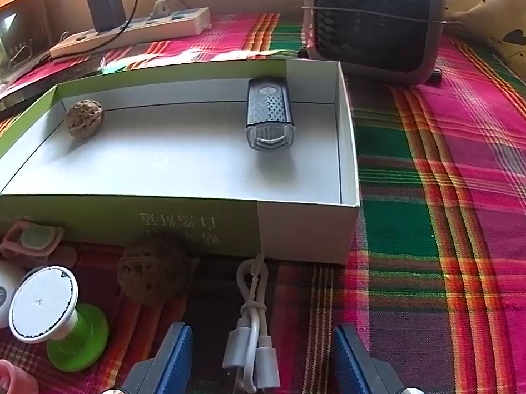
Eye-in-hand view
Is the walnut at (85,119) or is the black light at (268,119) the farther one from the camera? walnut
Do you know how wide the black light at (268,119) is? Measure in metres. 0.025
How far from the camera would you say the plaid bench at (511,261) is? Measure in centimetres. 14.0
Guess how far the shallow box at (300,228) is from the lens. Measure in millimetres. 130
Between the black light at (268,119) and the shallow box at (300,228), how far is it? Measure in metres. 0.082
